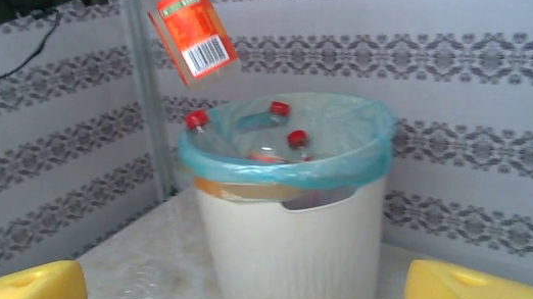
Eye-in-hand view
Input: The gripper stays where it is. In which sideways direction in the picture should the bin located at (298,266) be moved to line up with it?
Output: left
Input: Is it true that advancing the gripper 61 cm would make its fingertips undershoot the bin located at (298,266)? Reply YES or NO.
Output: NO.
